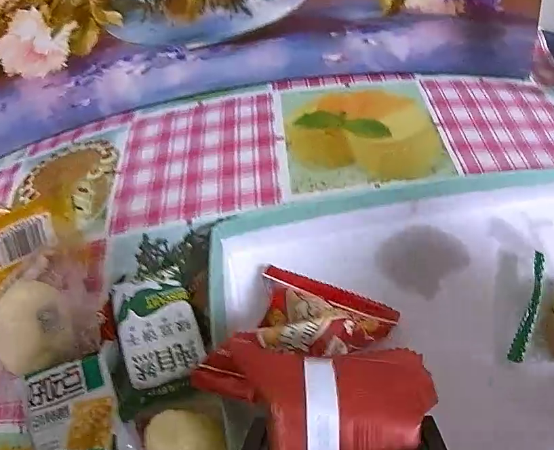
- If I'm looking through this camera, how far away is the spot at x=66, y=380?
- approx. 19.0 centimeters
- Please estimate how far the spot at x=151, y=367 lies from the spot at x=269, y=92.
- approx. 24.2 centimeters
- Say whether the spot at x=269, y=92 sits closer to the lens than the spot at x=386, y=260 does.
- no
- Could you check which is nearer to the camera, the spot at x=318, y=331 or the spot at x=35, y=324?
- the spot at x=318, y=331
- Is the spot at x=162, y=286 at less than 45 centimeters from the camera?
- yes
